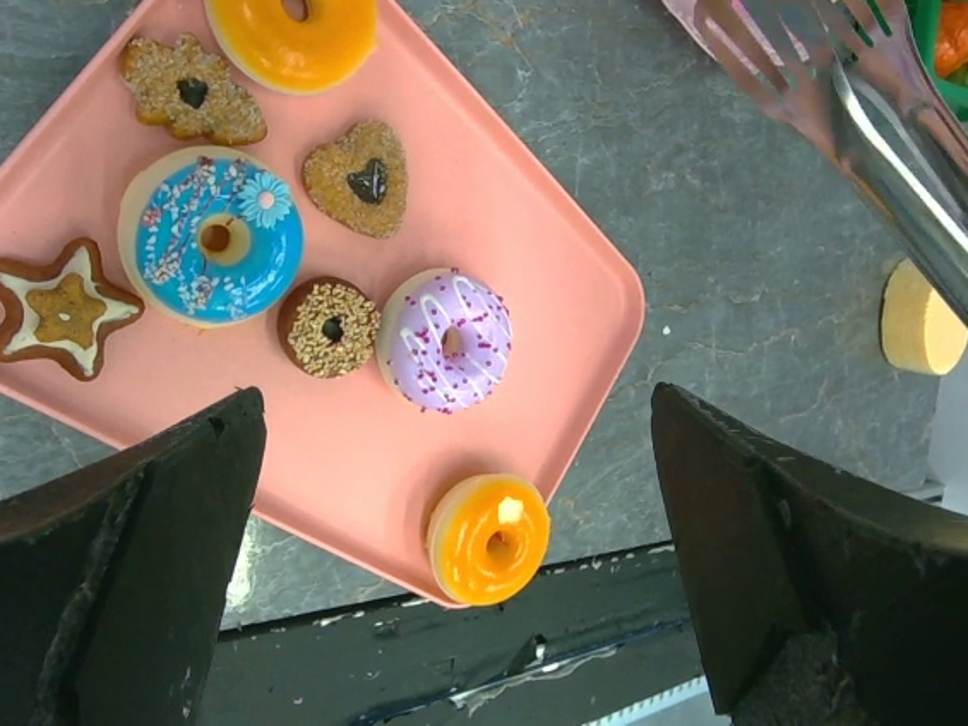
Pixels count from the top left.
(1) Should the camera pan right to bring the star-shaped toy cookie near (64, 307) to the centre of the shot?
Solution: No
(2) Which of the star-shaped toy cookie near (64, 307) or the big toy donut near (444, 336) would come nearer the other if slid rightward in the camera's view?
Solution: The star-shaped toy cookie
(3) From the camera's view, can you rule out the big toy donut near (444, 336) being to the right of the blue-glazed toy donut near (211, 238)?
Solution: No
